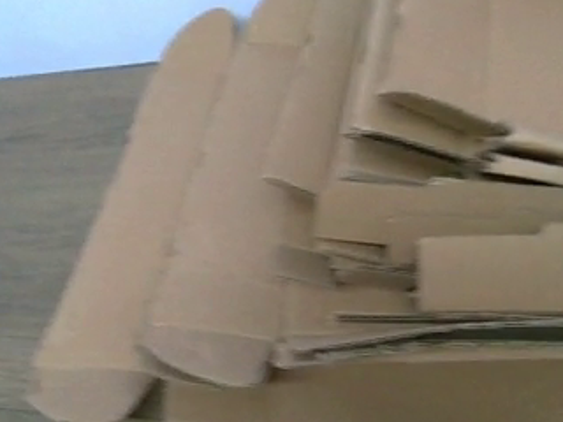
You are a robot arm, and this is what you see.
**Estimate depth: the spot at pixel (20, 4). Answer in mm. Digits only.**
522

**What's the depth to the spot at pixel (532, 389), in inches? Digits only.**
9.8

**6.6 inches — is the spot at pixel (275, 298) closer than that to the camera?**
No.

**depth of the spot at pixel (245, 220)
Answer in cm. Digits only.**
33.7

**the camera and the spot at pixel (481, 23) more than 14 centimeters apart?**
Yes.

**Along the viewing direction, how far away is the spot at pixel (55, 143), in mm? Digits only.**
446

